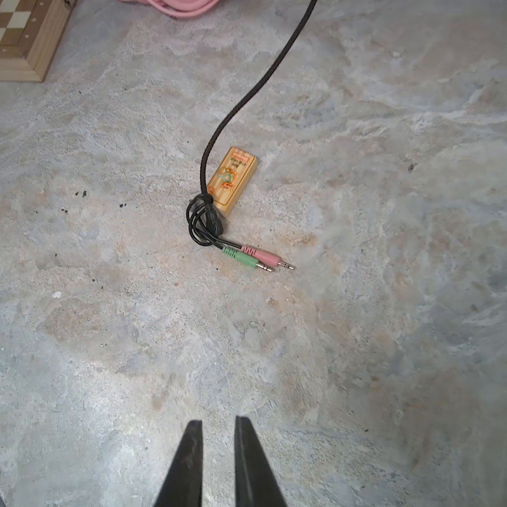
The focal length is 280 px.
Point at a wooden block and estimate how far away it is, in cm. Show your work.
Location: (232, 182)
Edges: (214, 206), (246, 151)
Size in the image = sqrt((246 - 214)^2 + (206 - 151)^2) = 64 px
Actual size ≈ 5.9 cm
Depth = focal length * actual size / size in the image = 280 * 5.9 / 64 = 25.8 cm
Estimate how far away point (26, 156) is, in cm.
32.9
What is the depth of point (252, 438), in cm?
8.2
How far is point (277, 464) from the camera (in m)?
0.211
